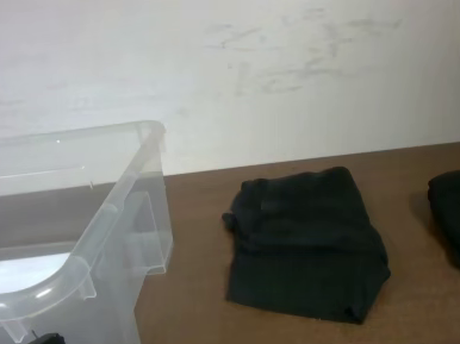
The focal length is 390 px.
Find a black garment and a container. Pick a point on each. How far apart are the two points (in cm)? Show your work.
Black garment: at (308, 269), depth ≈ 35.0 cm
Container: at (24, 227), depth ≈ 46.9 cm
Gap in the image plane ≈ 33.0 cm
Depth gap = 46.9 - 35.0 = 11.9 cm
Straight-line distance = √(gap in the image plane² + depth gap²) = √(33.0² + 11.9²) = 35.1 cm
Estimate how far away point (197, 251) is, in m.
0.426
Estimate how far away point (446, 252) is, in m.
0.380
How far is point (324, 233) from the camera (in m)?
0.378
